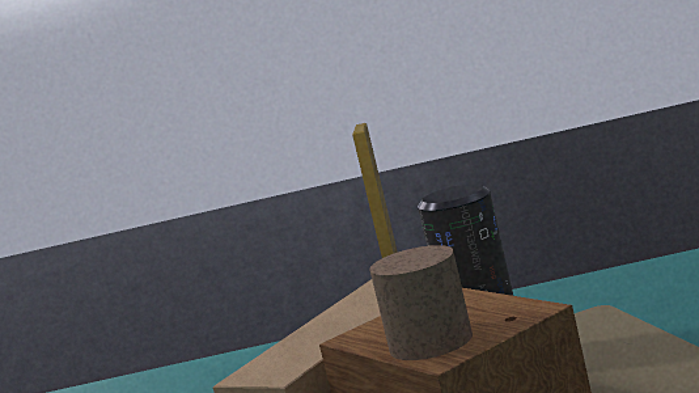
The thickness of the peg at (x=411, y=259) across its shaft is 51 mm.
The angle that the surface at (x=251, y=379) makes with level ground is 0°.
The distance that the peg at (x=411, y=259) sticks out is 52 mm.
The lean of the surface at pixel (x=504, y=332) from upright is 89°.
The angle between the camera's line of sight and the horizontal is 11°.
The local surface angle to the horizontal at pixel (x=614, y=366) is 0°.
